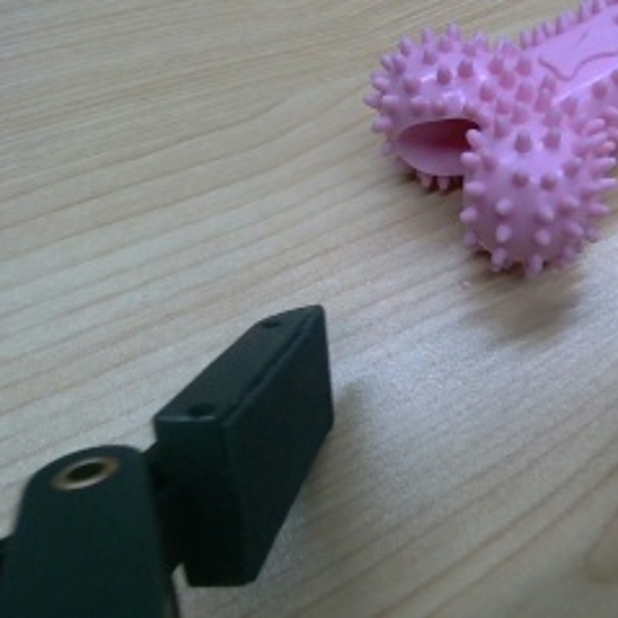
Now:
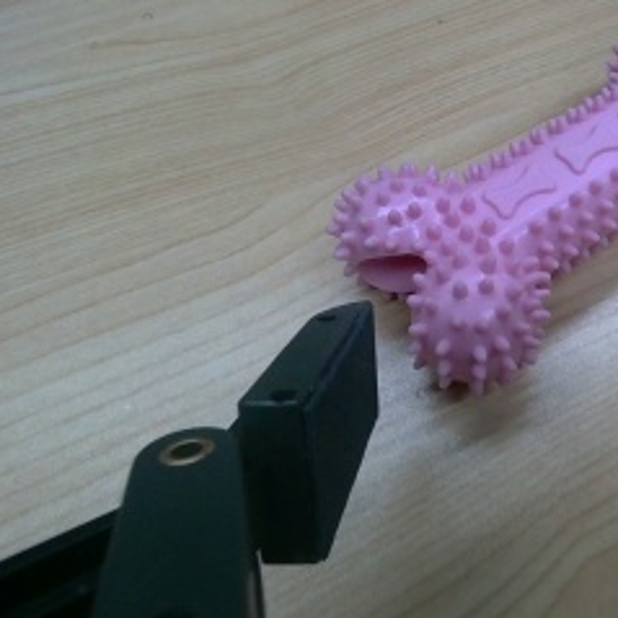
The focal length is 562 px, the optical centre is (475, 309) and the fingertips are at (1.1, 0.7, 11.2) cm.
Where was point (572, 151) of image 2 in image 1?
out of view
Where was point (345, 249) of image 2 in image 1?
[385, 118]
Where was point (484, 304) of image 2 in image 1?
[549, 159]
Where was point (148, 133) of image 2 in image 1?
[157, 31]
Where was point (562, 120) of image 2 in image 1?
out of view
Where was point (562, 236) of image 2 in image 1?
out of view
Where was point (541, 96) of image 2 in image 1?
out of view
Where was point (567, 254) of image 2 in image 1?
out of view
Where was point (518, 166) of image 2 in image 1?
[576, 32]
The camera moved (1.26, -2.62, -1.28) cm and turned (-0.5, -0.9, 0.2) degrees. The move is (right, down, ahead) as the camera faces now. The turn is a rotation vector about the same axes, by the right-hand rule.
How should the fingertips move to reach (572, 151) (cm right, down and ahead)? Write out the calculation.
In image 1: out of view, so can't triangulate
Depth ≈ 12.9 cm
Right of the camera = (x - centre x) × depth / focal length = (572 - 475) × 12.9 / 562 = 2.2 cm
Down from the camera = (y - centre y) × depth / focal length = (151 - 309) × 12.9 / 562 = -3.6 cm
From the fingertips = (right, down, depth) - fingertips = (2.2, -3.6, 12.9) - (1.1, 0.7, 11.2) = (1.1, -4.3, 1.7) cm
Between the fingers? no
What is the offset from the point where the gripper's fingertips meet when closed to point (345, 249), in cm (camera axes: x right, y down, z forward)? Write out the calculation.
In image 1: (385, 118)
Lens distortion: small
With the camera's turn undone = (385, 118) rotated by (0.5, 0.9, -0.2) degrees = (393, 113)
Parallax in y = 113 - 249 = -136 px
Pixels from centre = 113 - 309 = -196 px
Depth = (focal length × move down - pixels from centre × move ahead) / parallax = (562 × (-2.62) - (-196) × (-1.28)) / (-136) = (-1472.44 - 250.88) / (-136) = -1723.32 / (-136) = 12.7 cm
Right of the camera = (x - centre x) × depth / focal length = (345 - 475) × 12.7 / 562 = -2.9 cm
Down from the camera = (y - centre y) × depth / focal length = (249 - 309) × 12.7 / 562 = -1.4 cm
From the fingertips = (right, down, depth) - fingertips = (-2.9, -1.4, 12.7) - (1.1, 0.7, 11.2) = (-4.0, -2.1, 1.5) cm
Between the fingers? no
